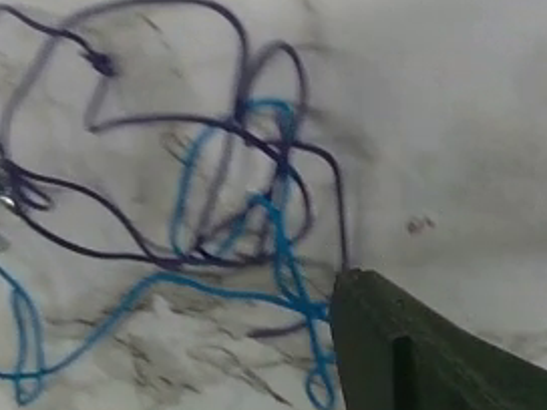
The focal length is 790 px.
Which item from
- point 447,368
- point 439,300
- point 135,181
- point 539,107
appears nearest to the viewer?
point 447,368

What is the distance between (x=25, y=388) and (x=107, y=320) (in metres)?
0.048

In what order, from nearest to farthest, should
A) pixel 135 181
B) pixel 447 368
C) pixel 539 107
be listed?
pixel 447 368, pixel 539 107, pixel 135 181

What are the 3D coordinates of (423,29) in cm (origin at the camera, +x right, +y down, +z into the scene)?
(3.6, -4.3, 19.5)

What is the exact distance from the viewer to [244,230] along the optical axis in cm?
22.5

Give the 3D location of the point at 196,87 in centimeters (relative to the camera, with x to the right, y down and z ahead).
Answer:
(-2.2, -3.3, 21.8)

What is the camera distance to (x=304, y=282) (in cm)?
22.3

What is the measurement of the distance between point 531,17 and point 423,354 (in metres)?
0.112

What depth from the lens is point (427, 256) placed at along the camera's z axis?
0.690ft

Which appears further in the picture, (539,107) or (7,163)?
(7,163)

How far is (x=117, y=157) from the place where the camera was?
23.2 centimetres

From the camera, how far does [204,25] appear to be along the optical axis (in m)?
0.212

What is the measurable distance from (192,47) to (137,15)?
1.9 centimetres

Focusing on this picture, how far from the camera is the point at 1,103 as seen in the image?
0.241m

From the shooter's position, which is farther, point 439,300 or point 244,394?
point 244,394

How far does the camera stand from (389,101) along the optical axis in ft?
0.663

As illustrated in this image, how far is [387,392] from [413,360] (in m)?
0.016

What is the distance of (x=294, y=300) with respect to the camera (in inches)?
8.90

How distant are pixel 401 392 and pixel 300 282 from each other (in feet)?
0.367

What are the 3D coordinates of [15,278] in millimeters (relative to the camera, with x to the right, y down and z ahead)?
(-87, 25, 258)

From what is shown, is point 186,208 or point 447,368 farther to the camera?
point 186,208

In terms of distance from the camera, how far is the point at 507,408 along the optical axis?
0.084 m

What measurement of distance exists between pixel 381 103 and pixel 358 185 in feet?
0.074
